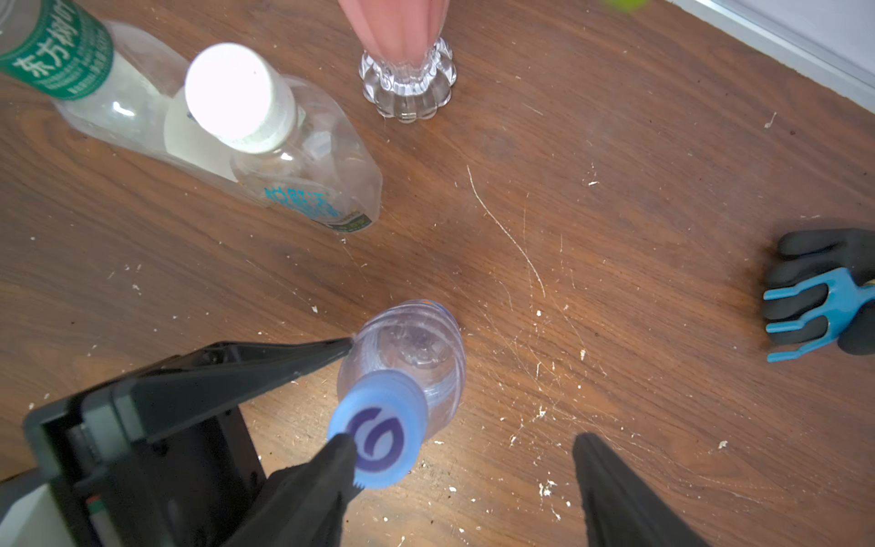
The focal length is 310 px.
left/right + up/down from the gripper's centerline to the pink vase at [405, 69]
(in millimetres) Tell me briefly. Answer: Just 42 mm to the left and 118 mm up.
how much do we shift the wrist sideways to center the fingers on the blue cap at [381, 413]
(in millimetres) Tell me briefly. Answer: 26 mm to the left.
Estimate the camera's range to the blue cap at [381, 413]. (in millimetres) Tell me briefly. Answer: 107 mm.
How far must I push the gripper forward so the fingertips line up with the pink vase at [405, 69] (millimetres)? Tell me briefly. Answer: 236 mm forward.
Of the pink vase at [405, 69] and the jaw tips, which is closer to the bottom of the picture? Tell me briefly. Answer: The jaw tips are nearer the bottom of the picture than the pink vase at [405, 69].
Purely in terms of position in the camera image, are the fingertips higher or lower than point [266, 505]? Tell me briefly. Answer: The fingertips are higher in the camera image.
